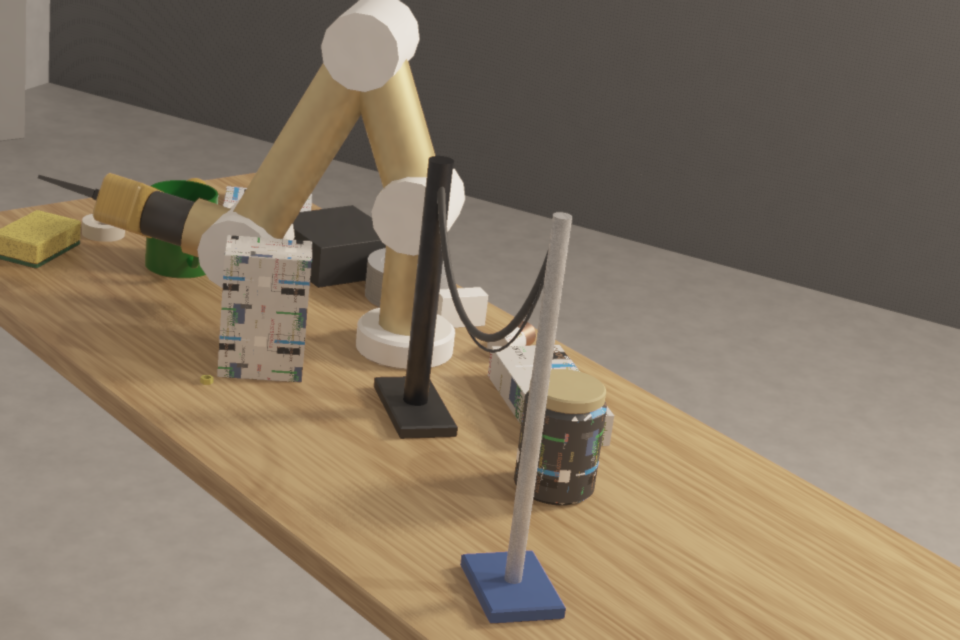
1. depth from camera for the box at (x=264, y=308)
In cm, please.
roughly 205 cm
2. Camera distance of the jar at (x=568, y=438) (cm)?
roughly 186 cm
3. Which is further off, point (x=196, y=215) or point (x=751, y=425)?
point (x=751, y=425)
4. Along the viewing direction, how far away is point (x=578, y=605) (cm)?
roughly 172 cm
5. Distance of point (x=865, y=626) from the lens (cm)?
roughly 174 cm
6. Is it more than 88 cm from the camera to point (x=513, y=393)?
yes
